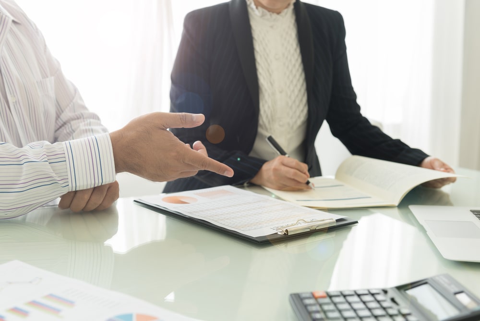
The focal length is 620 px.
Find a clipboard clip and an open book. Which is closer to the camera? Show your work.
Clipboard clip: pixel (306, 226), depth ≈ 82.1 cm
Open book: pixel (362, 184), depth ≈ 110.4 cm
Comparison: 82.1 < 110.4
Closer to the camera: clipboard clip
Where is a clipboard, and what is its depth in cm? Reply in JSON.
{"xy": [274, 236], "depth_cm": 79.5}
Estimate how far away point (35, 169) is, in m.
0.837
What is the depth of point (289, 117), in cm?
135.3
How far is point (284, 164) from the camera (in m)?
1.089
